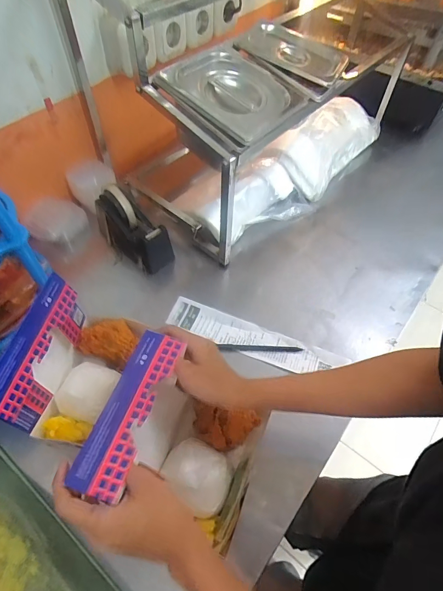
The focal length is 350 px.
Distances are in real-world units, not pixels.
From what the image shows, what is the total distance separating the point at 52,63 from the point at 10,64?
0.060 metres

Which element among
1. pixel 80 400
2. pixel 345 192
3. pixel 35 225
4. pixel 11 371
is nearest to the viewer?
pixel 11 371

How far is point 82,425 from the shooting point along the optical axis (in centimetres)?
46.7

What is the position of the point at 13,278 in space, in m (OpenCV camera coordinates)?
(-0.338, -0.028, 0.575)

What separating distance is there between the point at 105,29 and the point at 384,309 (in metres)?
0.648

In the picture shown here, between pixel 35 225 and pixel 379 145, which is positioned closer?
pixel 35 225

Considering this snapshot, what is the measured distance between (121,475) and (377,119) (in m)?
0.881

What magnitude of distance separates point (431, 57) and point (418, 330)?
63.7 cm

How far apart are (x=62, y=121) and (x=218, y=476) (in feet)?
2.014

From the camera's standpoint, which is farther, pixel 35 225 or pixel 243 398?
pixel 35 225

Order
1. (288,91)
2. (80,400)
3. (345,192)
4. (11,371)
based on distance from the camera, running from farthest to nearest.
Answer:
(345,192), (288,91), (80,400), (11,371)

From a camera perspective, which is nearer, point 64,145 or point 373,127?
point 64,145

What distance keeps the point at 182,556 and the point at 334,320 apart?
1.349 feet

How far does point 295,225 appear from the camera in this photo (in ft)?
2.380

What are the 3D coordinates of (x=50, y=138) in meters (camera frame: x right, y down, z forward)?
(-0.292, -0.268, 0.606)

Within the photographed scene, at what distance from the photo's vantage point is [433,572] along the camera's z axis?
201 mm

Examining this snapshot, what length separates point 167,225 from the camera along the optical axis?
0.721 meters

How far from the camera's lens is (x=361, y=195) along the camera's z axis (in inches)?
30.87

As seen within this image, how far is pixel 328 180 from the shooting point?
0.751 meters

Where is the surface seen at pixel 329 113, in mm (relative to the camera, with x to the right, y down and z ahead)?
(230, -385, 750)

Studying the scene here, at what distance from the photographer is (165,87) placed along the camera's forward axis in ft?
1.619

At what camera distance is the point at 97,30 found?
570mm

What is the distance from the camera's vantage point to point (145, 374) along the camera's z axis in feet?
1.271
